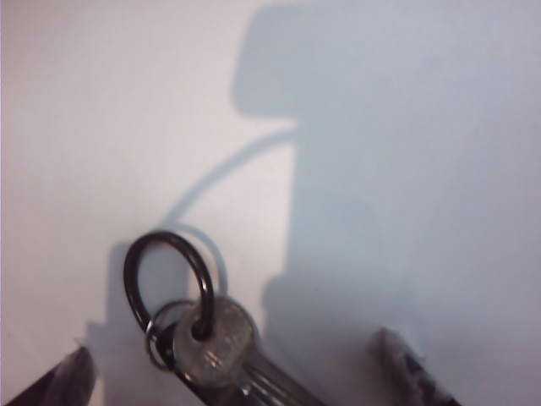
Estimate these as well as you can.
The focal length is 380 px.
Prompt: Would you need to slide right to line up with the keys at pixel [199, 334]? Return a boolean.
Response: false

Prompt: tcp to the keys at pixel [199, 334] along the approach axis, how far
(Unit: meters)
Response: Still 0.010 meters.

